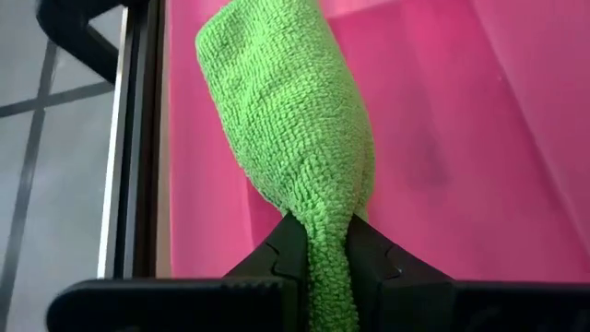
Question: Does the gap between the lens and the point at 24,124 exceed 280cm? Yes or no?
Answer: No.

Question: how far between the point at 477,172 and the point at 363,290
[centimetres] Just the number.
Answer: 11.8

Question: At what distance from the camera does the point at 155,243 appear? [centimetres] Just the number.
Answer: 16.8

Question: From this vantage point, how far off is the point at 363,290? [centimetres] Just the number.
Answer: 6.8

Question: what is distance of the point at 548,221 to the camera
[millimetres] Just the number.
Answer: 140

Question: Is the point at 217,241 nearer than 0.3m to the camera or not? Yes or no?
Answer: Yes.

